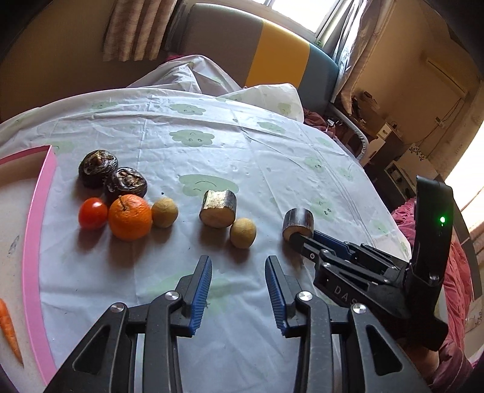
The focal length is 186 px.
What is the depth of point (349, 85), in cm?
98.3
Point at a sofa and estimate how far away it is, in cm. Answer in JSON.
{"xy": [279, 60], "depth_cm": 79.5}
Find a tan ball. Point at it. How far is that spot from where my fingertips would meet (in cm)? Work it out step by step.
Where the fingertips would meet: pixel (237, 259), depth ≈ 13.1 cm
Tan ball: pixel (164, 212), depth ≈ 15.1 cm
Forward = object depth − fingertip depth = 15.1 − 13.1 = 2.0 cm
Right of the fingertips ≈ -6.2 cm
Down from the fingertips ≈ -3.4 cm
Distance = √(forward² + right² + down²) = √(2.0² + (-6.2)² + (-3.4)²) = 7.3 cm
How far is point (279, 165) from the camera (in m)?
0.291
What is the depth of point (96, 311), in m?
0.096
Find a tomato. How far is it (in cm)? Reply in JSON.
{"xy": [93, 213], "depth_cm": 12.2}
